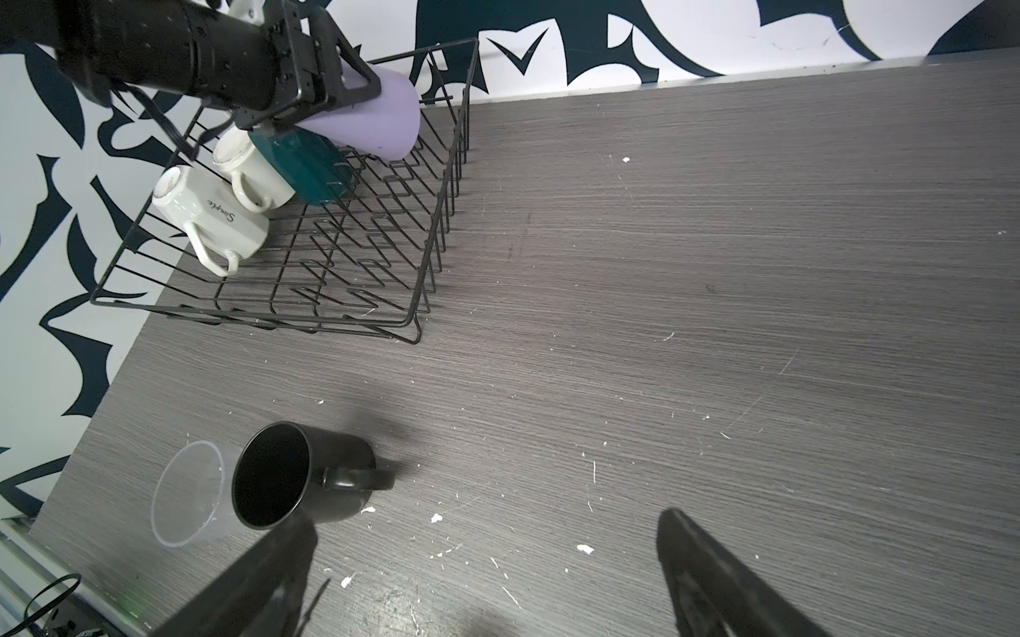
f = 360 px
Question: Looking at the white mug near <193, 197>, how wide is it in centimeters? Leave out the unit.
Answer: 7.7

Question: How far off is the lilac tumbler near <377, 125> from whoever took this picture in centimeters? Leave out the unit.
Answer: 36.0

